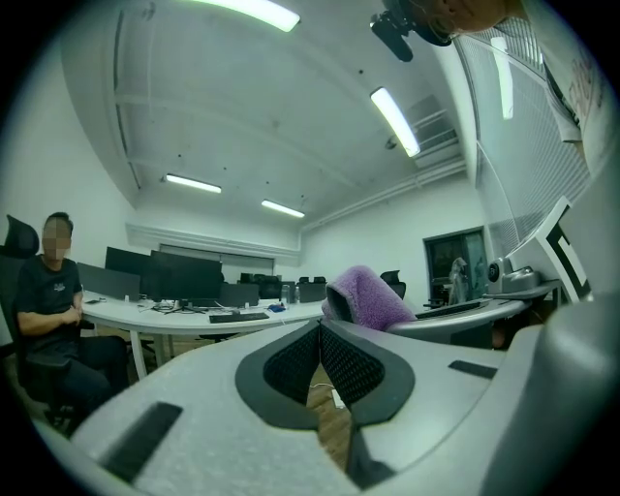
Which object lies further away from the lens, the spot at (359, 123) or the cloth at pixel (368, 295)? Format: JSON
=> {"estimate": "spot at (359, 123)"}
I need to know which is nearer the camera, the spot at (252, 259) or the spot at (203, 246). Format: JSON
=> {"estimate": "spot at (203, 246)"}
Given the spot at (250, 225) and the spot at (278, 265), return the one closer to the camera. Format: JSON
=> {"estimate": "spot at (250, 225)"}
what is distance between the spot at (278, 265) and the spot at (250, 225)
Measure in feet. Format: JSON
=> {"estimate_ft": 5.5}
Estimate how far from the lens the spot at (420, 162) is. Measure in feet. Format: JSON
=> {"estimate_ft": 7.2}
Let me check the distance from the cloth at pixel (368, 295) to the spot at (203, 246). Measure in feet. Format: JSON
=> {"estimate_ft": 15.7}
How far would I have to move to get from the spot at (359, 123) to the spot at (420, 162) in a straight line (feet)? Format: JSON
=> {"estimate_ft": 4.4}
